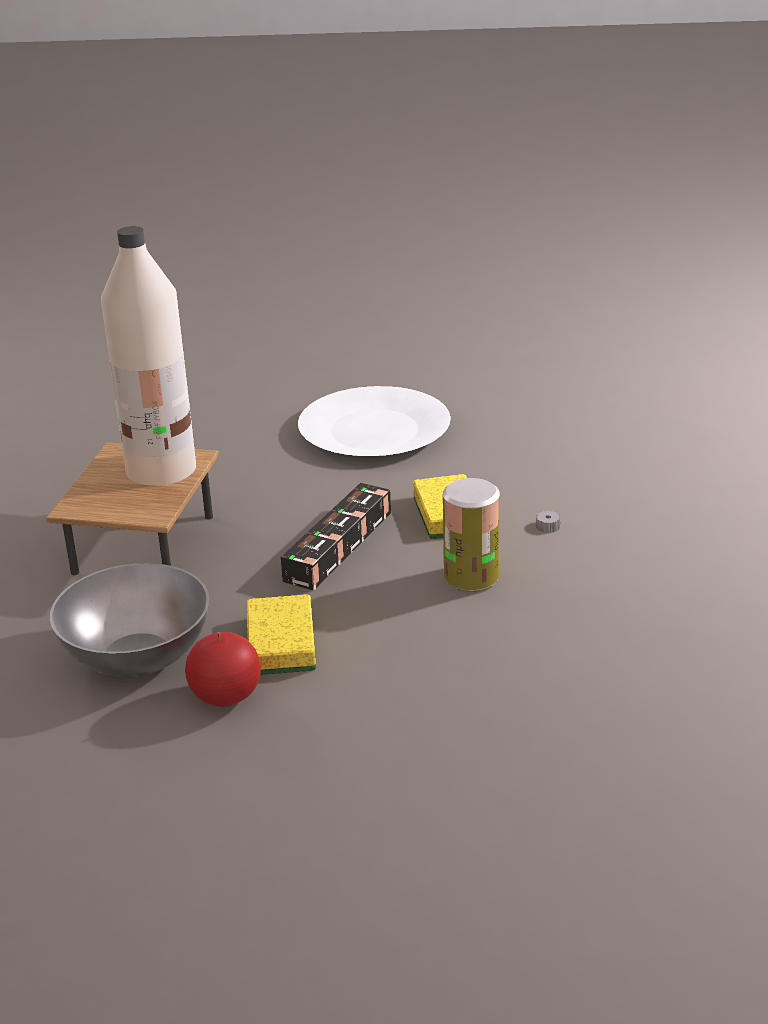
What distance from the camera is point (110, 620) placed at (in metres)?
1.66

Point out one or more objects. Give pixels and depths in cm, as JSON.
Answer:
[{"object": "can", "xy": [471, 534], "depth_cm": 166.4}, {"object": "bottle", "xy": [147, 366], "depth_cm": 169.1}]

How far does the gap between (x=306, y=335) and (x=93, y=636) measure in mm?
876

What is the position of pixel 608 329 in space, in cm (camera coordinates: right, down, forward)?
(36.6, -29.7, 234.9)

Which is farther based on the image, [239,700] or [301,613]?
[301,613]

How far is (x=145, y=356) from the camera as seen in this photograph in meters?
1.69

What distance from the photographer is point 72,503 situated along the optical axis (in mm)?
1742

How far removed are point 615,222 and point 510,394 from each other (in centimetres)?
77.6

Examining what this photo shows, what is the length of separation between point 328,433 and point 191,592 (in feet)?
1.58

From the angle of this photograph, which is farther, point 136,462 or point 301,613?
point 136,462

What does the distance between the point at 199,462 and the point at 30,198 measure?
1443 mm

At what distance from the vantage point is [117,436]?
82.07 inches

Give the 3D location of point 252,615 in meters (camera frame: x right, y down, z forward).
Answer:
(-0.149, 0.117, 1.635)

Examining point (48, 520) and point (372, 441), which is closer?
point (48, 520)

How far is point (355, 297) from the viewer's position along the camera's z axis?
2.50 meters

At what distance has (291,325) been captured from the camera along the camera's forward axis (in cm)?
240.8

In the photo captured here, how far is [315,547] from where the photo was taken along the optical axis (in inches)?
68.39

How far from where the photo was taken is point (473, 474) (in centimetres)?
195.2
